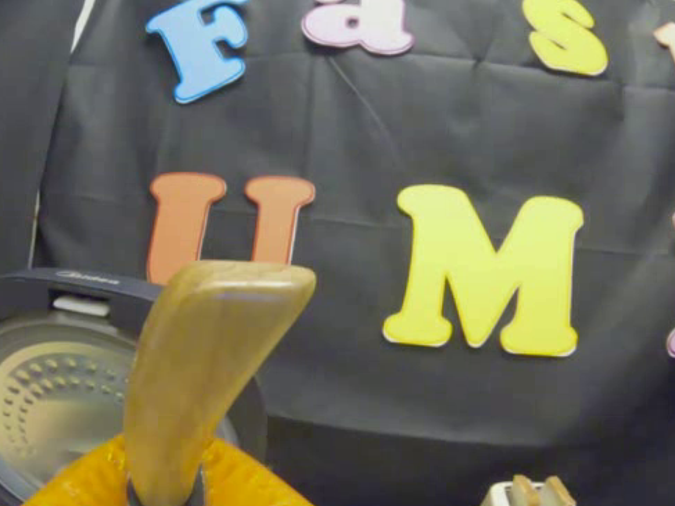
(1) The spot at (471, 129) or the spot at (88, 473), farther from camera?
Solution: My answer is the spot at (471, 129).
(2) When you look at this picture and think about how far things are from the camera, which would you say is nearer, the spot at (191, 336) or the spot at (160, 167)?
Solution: It's the spot at (191, 336).
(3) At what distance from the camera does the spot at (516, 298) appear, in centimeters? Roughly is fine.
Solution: Close to 72 centimetres.
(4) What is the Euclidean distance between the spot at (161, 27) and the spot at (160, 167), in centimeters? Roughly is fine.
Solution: Best guess: 42 centimetres.
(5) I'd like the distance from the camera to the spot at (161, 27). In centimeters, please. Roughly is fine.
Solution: The spot at (161, 27) sits about 86 centimetres away.
